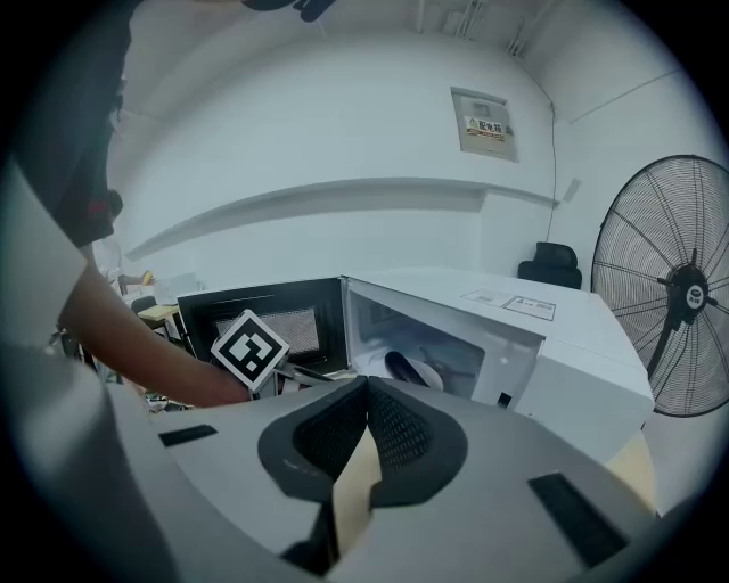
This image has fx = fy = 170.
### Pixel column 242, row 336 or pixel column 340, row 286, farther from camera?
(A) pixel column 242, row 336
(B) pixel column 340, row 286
B

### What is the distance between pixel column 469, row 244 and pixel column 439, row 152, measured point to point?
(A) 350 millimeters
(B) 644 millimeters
B

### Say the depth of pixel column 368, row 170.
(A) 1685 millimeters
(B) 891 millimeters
B

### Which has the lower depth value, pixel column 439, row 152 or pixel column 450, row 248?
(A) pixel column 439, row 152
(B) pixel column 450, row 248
A

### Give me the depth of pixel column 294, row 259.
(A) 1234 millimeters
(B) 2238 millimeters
A

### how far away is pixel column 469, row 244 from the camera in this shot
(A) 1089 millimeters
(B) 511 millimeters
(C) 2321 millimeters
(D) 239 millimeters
A

